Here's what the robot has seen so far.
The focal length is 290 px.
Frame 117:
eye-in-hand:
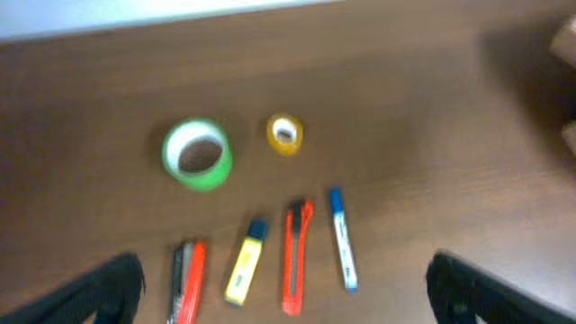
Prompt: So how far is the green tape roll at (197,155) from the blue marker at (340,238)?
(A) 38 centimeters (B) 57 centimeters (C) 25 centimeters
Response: C

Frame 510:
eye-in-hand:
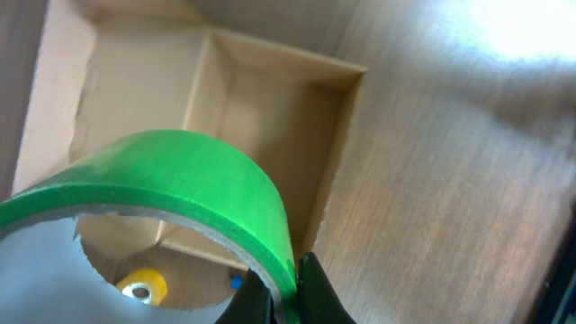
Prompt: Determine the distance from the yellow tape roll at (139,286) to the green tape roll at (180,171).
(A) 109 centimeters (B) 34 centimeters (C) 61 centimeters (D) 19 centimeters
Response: B

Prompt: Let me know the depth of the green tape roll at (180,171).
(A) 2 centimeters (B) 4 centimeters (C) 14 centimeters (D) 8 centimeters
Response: D

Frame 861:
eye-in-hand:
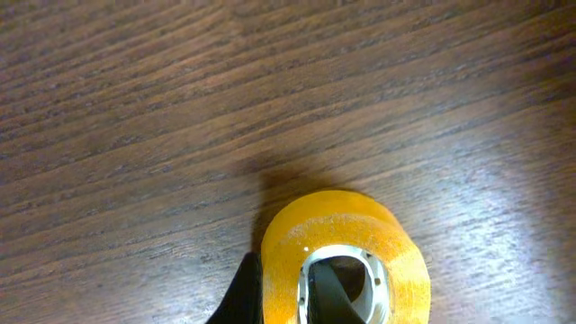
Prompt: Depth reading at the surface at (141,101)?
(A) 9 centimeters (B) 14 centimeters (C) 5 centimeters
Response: A

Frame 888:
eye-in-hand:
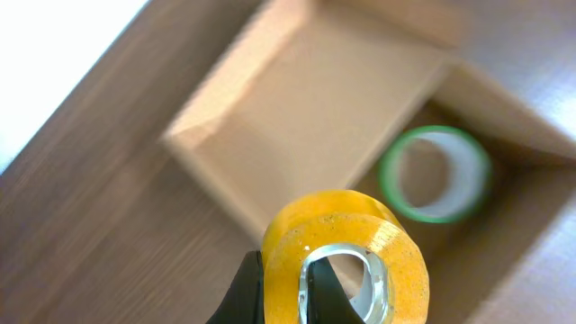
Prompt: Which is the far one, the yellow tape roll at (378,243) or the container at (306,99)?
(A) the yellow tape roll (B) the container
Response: B

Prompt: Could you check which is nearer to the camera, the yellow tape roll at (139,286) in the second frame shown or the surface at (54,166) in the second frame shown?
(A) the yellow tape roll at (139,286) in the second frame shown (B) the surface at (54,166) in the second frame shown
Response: B

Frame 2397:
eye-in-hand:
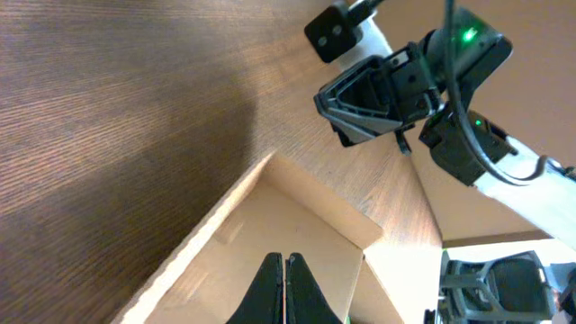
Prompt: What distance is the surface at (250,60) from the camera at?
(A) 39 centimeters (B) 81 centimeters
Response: A

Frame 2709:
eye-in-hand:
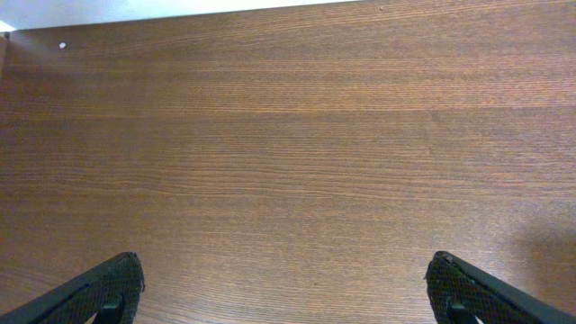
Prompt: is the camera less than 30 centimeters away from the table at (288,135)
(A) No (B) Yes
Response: A

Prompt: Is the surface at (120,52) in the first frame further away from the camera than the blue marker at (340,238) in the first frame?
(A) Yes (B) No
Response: A

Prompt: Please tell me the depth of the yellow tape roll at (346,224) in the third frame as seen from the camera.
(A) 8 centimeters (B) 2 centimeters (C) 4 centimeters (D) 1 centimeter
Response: A

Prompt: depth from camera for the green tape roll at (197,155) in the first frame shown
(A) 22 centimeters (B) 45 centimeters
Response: B

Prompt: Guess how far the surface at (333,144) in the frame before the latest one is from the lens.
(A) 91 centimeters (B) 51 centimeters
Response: B

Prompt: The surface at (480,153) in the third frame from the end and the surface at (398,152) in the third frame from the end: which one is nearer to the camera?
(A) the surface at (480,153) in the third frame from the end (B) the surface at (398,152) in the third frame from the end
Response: A

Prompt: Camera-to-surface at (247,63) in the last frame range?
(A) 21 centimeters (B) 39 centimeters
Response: B

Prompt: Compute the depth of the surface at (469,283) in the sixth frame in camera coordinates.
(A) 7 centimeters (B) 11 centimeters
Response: A

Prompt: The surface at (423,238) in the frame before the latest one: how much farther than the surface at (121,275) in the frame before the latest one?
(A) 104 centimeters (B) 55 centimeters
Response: B

